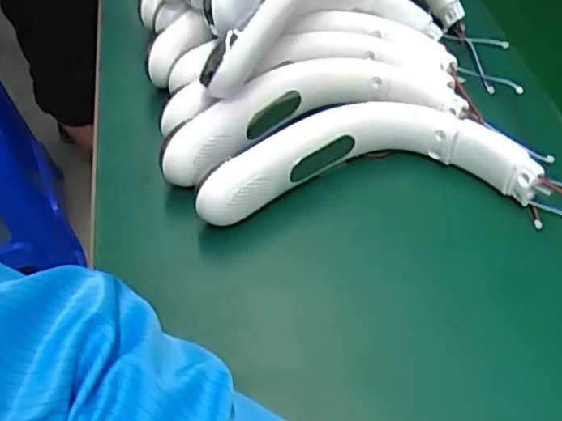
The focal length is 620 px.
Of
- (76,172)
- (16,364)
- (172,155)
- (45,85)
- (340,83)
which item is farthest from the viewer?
(76,172)

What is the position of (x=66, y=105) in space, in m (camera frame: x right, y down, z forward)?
(-0.394, -0.193, 1.141)

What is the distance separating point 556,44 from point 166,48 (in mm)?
439

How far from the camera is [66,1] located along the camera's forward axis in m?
0.977

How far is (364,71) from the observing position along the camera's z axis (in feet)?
1.649

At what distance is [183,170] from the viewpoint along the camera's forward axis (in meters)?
0.455

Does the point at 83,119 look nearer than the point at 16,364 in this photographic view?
No

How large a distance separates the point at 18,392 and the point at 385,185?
0.313 m

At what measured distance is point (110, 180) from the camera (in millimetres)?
484

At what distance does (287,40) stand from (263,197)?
14.4cm

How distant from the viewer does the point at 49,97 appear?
3.762ft

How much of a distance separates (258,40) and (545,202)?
0.795ft

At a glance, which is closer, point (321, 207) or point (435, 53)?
point (321, 207)

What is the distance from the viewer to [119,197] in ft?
1.569

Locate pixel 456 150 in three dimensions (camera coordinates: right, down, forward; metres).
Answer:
(0.133, -0.045, 0.466)

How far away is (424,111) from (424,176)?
0.053 metres

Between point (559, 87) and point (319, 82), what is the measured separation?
38.5 centimetres

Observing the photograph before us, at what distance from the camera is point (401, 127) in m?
0.462

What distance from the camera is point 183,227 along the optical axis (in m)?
0.459

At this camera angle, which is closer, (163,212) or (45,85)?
(163,212)

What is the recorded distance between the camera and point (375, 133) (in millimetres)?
464

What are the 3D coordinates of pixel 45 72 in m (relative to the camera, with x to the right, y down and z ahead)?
(-0.418, -0.246, 1.104)

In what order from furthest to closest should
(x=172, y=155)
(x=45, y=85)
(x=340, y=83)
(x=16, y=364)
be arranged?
1. (x=45, y=85)
2. (x=340, y=83)
3. (x=172, y=155)
4. (x=16, y=364)
